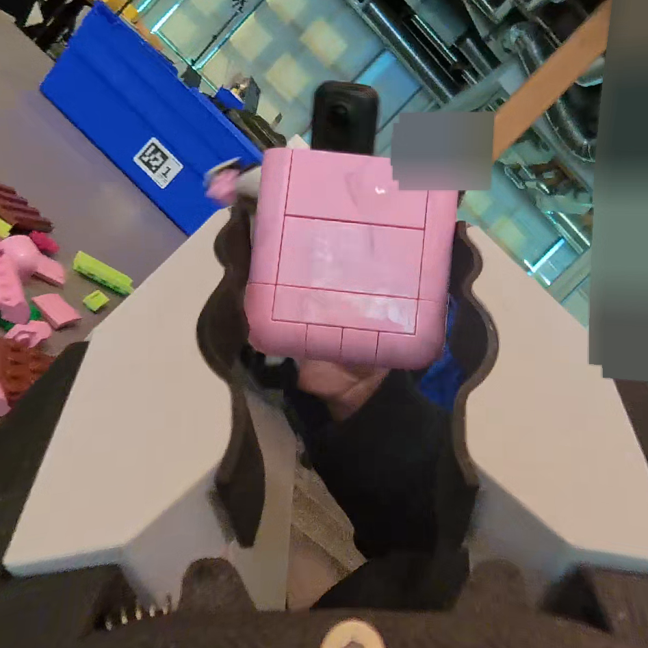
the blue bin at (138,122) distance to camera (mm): 519
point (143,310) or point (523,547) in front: point (523,547)
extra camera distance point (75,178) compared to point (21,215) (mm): 140
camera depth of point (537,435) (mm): 76
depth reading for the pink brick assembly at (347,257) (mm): 129
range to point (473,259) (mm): 117
